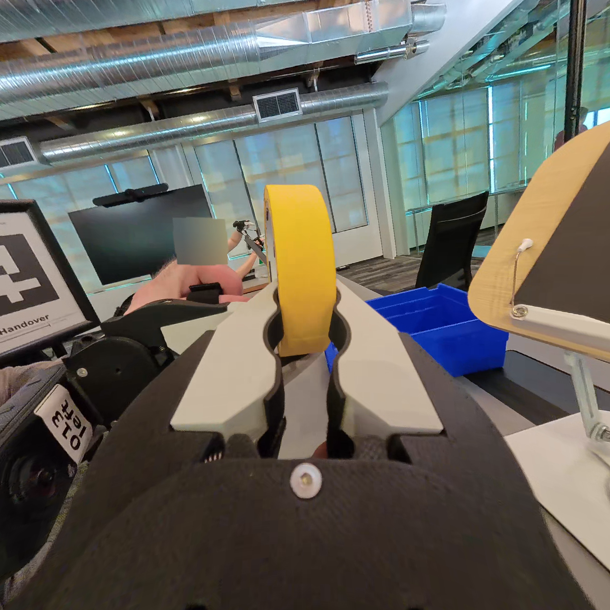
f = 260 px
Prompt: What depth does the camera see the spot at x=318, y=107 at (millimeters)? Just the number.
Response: 4003

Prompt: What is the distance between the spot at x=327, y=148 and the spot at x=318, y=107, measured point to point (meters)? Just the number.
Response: 0.907

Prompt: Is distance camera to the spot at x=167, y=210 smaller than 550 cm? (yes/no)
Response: yes

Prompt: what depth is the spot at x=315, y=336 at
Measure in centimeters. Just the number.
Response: 12.1

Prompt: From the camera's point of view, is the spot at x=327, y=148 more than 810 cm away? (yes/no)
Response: no

